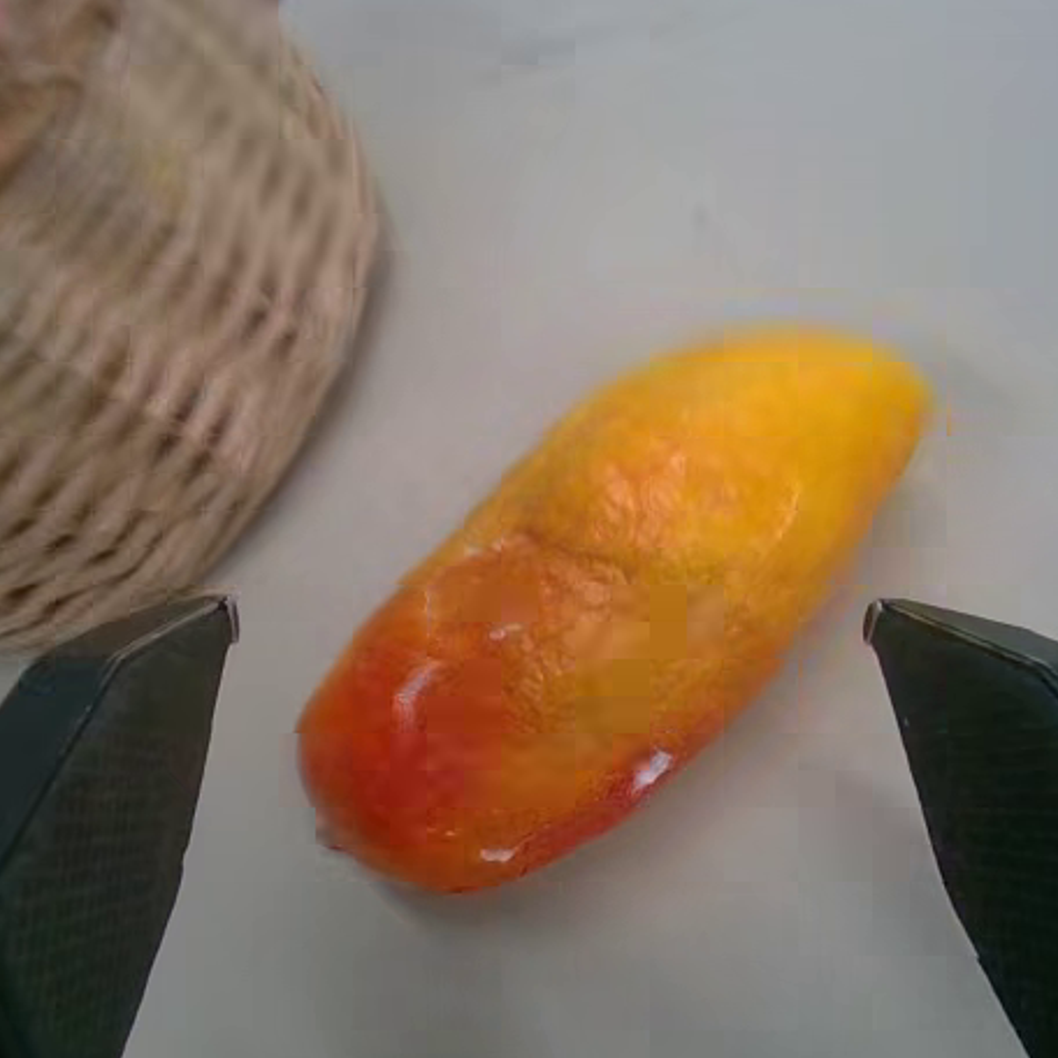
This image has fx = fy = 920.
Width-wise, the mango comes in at 53 mm.
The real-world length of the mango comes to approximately 110 mm.
